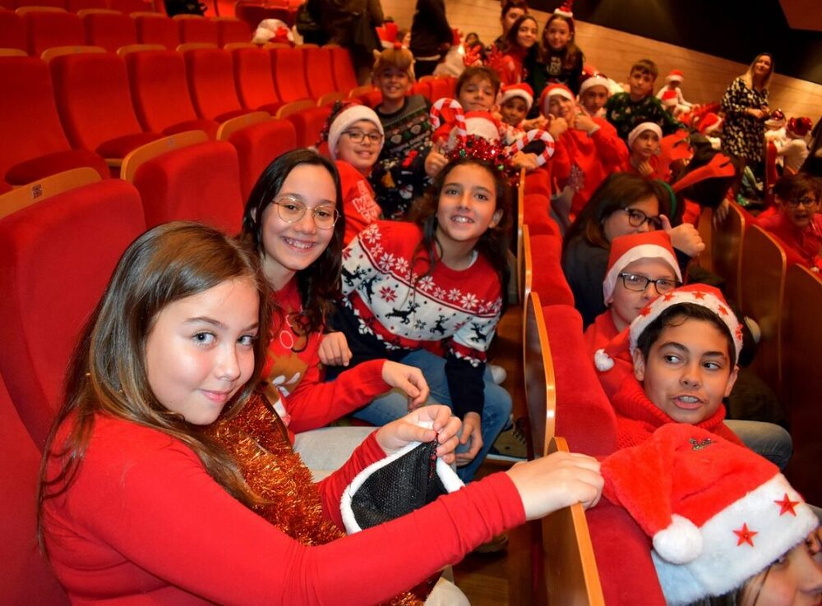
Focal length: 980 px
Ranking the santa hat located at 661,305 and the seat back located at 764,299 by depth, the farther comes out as the seat back.
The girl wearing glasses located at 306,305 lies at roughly 2.13 m from the camera.
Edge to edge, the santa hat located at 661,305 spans 0.30 m.
